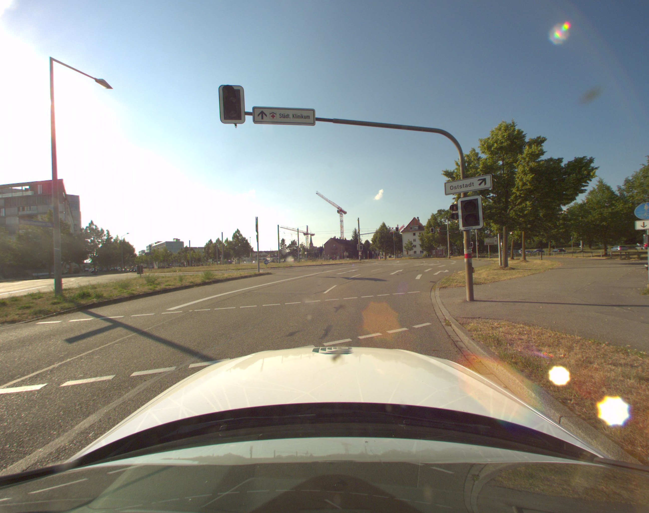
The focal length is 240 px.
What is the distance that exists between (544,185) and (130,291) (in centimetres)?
2172

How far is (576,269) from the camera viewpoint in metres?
13.9

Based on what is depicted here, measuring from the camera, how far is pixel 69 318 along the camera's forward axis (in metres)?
6.66

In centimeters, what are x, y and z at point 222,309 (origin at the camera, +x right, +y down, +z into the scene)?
(-311, 159, 712)

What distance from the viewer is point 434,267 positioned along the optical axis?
77.9 ft

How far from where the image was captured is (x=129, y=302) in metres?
8.94

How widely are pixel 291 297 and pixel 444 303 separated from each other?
525 centimetres

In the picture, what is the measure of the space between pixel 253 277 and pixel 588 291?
1818 cm

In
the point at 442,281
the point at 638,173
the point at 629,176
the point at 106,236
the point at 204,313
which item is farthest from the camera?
the point at 106,236

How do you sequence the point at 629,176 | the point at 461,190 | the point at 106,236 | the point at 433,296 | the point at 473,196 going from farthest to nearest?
1. the point at 106,236
2. the point at 629,176
3. the point at 473,196
4. the point at 433,296
5. the point at 461,190

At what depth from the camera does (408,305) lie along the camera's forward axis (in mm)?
7340

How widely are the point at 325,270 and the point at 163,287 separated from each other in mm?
14431

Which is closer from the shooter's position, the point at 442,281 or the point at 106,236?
the point at 442,281

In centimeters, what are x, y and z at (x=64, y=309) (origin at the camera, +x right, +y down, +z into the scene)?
(-809, 164, 744)

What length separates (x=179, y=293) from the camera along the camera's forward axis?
11071 mm

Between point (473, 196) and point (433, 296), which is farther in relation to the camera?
point (473, 196)

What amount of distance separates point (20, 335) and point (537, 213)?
31050mm

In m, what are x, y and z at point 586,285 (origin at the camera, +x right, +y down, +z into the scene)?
(9.46, 1.09, 8.93)

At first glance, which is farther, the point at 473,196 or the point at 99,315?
the point at 473,196

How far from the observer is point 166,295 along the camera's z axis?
1063 cm

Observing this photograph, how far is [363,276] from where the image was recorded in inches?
695

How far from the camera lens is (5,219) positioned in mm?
77284

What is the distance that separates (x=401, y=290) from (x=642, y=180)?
78.5 feet
